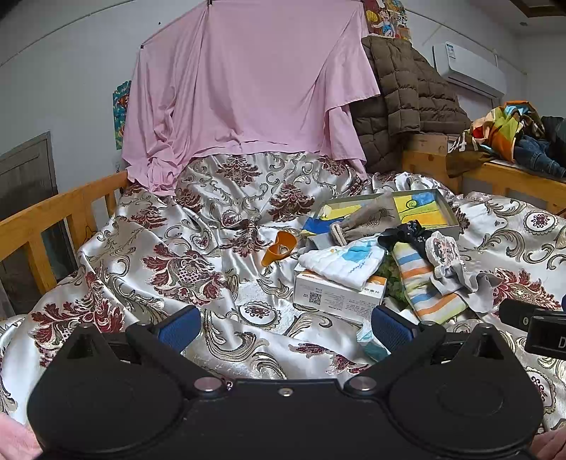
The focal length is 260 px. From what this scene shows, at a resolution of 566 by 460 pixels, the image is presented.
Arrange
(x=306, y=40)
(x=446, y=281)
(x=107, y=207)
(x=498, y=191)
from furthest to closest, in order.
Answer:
(x=306, y=40) > (x=107, y=207) > (x=498, y=191) > (x=446, y=281)

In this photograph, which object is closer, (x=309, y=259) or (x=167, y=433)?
(x=167, y=433)

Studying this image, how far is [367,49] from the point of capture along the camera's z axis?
34.69 inches

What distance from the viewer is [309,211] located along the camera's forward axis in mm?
833

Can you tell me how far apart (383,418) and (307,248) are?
44.6 centimetres

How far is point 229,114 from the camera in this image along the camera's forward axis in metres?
1.12

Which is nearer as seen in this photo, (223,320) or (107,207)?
(223,320)

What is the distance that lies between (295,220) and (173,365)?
71.0 cm

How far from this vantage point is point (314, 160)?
93.9 centimetres

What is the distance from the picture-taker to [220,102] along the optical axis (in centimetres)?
111.0

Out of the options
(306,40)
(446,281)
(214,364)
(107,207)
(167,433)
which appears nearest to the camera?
(167,433)

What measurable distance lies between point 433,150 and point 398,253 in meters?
0.67

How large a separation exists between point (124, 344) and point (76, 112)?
5.390 ft

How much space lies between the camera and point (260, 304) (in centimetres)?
39.4

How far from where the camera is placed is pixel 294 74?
45.11 inches

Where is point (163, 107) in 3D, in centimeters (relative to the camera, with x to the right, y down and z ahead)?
(-60.6, -67.8, 108.3)

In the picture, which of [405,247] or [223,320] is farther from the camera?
[405,247]

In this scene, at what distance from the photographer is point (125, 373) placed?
56 millimetres

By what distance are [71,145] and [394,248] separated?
164.1cm

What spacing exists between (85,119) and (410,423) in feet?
5.49

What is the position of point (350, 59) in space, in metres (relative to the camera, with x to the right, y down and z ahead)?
(0.281, -0.804, 0.926)

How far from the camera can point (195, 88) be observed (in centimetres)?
107.7

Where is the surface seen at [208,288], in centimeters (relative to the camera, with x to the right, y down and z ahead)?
(-11.4, 6.5, 37.1)
